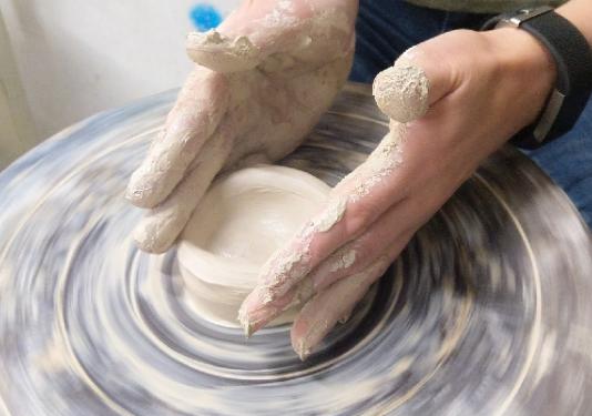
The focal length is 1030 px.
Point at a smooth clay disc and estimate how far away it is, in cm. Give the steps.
Location: (243, 234)
Endpoints: (192, 303), (293, 169)
Apparent size = sqrt((293 - 192)^2 + (303 - 169)^2) = 168 px
Actual size: about 9.0 cm
Distance from the camera = focal length * actual size / apparent size = 1030 * 9.0 / 168 = 55.2 cm
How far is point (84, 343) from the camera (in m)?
0.504
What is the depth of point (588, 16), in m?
0.567
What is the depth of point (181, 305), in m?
0.530
